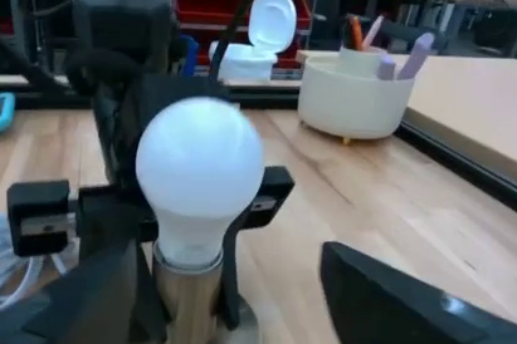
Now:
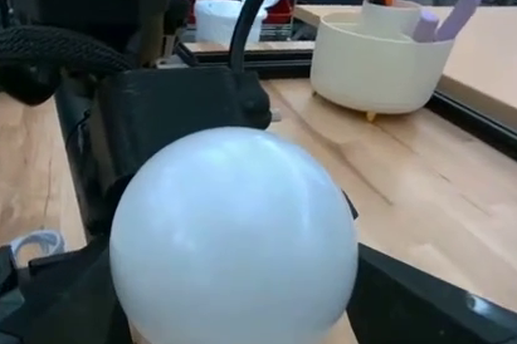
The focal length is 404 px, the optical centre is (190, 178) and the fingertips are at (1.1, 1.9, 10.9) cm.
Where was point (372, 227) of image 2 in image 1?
[330, 218]
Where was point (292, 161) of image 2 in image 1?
[238, 118]
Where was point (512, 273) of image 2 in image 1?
[436, 252]
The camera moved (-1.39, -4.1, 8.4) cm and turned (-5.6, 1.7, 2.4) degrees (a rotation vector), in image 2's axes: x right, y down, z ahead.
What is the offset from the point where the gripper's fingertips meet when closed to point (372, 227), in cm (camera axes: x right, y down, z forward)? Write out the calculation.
Match in image 1: (330, 218)
Lens distortion: small
With the camera's turn undone = (330, 218) rotated by (5.6, -1.7, -2.4) degrees = (317, 173)
Shift in x = 317 − 372 = -55 px
Pixels from centre = 317 − 190 = 127 px
Depth = (focal length × move right − pixels from centre × move ahead) / shift = (404 × (-1.39) − 127 × 8.4) / (-55) = (-561.56 − 1066.8) / (-55) = -1628.36 / (-55) = 29.6 cm
Right of the camera = (x − centre x) × depth / focal length = (372 − 190) × 29.6 / 404 = 13.3 cm
Down from the camera = (y − centre y) × depth / focal length = (227 − 178) × 29.6 / 404 = 3.6 cm
Offset = (right, down, depth) − fingertips = (13.3, 3.6, 29.6) − (1.1, 1.9, 10.9) = (12.2, 1.7, 18.7) cm
Between the fingers? no
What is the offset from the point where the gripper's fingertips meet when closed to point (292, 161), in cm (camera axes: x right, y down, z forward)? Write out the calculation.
Match in image 1: (238, 118)
Lens distortion: small
With the camera's turn undone = (238, 118) rotated by (5.6, -1.7, -2.4) degrees = (223, 75)
Shift in y = 75 − 161 = -86 px
Pixels from centre = 75 − 178 = -103 px
Depth = (focal length × move down − pixels from centre × move ahead) / shift = (404 × (-4.1) − (-103) × 8.4) / (-86) = (-1656.4 − (-865.2)) / (-86) = -791.2 / (-86) = 9.2 cm
Right of the camera = (x − centre x) × depth / focal length = (292 − 190) × 9.2 / 404 = 2.3 cm
Down from the camera = (y − centre y) × depth / focal length = (161 − 178) × 9.2 / 404 = -0.4 cm
Offset = (right, down, depth) − fingertips = (2.3, -0.4, 9.2) − (1.1, 1.9, 10.9) = (1.2, -2.3, -1.7) cm
Between the fingers? no
